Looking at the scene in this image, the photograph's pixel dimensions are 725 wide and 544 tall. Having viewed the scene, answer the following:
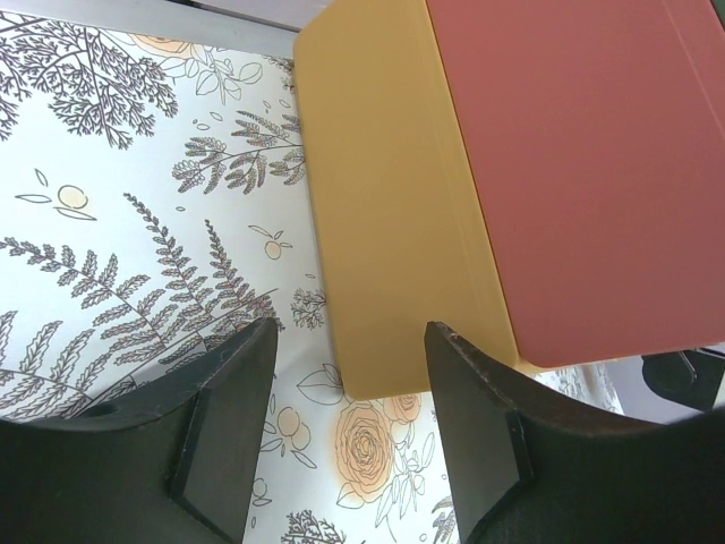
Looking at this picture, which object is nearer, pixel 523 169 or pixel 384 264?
pixel 523 169

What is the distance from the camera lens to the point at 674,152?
12.0 centimetres

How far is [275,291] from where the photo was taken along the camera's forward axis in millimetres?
174

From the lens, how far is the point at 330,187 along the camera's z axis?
198 mm

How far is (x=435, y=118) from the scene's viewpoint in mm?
162

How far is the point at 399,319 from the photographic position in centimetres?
16.8

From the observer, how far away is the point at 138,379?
0.407 ft

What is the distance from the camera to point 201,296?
0.484ft

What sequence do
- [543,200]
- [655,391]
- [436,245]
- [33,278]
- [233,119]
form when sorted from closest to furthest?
[33,278] → [543,200] → [436,245] → [233,119] → [655,391]

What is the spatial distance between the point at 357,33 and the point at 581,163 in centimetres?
11.4

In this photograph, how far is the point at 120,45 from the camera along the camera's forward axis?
0.498 feet

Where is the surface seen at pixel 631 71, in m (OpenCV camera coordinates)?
(0.081, -0.059, 0.127)

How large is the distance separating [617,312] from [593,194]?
35mm

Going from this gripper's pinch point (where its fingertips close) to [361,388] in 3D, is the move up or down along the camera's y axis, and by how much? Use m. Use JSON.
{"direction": "down", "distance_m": 0.027}

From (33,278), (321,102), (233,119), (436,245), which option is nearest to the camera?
(33,278)

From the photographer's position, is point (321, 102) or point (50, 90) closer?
point (50, 90)

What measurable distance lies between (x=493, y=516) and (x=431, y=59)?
151mm

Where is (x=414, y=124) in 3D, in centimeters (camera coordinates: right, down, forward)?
(2.3, -5.8, 16.9)

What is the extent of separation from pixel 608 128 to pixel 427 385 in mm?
100

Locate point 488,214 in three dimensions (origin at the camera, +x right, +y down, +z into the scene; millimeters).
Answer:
(45, -21, 148)

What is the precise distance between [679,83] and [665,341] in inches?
2.79

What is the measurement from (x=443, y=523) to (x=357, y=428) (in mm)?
75

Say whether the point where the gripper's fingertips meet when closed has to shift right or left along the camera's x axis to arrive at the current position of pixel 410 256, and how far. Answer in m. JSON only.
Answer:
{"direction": "right", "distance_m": 0.023}

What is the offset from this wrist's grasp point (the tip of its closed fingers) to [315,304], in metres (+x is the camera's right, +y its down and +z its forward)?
(-0.015, -0.006, 0.040)

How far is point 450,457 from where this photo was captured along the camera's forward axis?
11.5 centimetres

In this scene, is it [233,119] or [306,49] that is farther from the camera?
[306,49]

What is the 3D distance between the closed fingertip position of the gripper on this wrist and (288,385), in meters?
0.04
